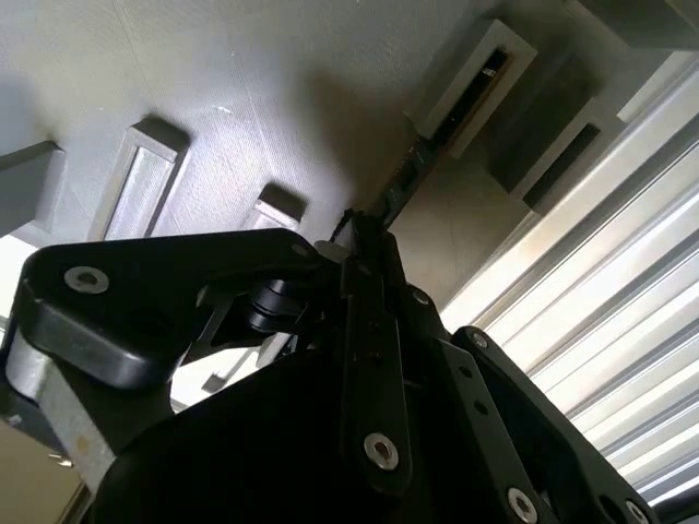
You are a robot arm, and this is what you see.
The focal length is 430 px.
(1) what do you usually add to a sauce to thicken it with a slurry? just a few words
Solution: cornstarch mixed with cold water
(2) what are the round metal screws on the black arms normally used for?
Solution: holding parts together
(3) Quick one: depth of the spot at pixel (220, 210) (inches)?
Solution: About 6.4 inches.
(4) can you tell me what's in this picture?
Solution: a black mechanical gripper with metal screws is seen close up over a pale grey surface with slotted pieces on it, and there are bright ridged strips off to the right.
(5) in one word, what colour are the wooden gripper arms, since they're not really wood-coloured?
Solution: black
